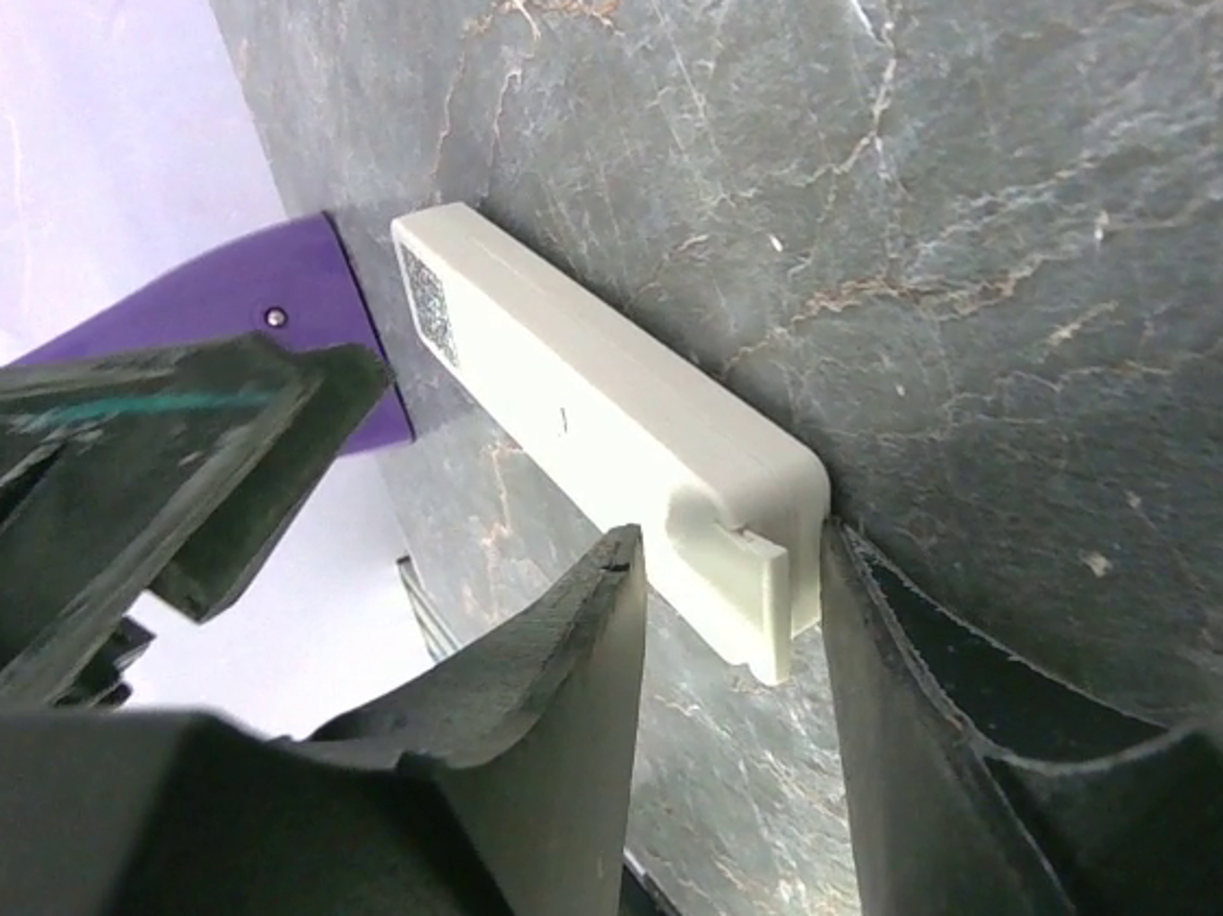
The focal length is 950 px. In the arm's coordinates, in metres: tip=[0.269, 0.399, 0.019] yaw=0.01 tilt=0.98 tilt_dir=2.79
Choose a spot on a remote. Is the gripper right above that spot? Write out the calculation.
Remote: at (567, 380)
Going straight down, the gripper lands at: (736, 545)
Error right in the picture ≈ -0.049 m
Error up in the picture ≈ 0.008 m
Picture right, in the arm's axes = (cos(yaw), sin(yaw)) = (cos(0.01), sin(0.01)) = (1.000, 0.010)
Picture up, in the arm's axes = (-sin(yaw), cos(yaw)) = (-0.010, 1.000)
Move = error right · picture right + error up · picture up = -0.049 · (1.000, 0.010) + 0.008 · (-0.010, 1.000) = (-0.049, 0.008) m
Target = tip + move = (0.269, 0.399) + (-0.049, 0.008) = (0.220, 0.407) m
Distance to move = √((-0.049)² + 0.008²) = 0.050 m
Lined up (within 0.02 m)? 0.050 ≥ 0.02, so no
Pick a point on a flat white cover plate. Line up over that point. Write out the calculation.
Flat white cover plate: at (740, 587)
Going straight down, the gripper lands at: (736, 545)
Error right in the picture ≈ 0.007 m
Error up in the picture ≈ -0.002 m
Picture right, in the arm's axes = (cos(yaw), sin(yaw)) = (cos(0.01), sin(0.01)) = (1.000, 0.010)
Picture up, in the arm's axes = (-sin(yaw), cos(yaw)) = (-0.010, 1.000)
Move = error right · picture right + error up · picture up = 0.007 · (1.000, 0.010) + (-0.002) · (-0.010, 1.000) = (0.007, -0.002) m
Target = tip + move = (0.269, 0.399) + (0.007, -0.002) = (0.276, 0.397) m
Distance to move = √(0.007² + (-0.002)²) = 0.007 m
Lined up before moving (within 0.02 m)? 0.007 < 0.02, so yes
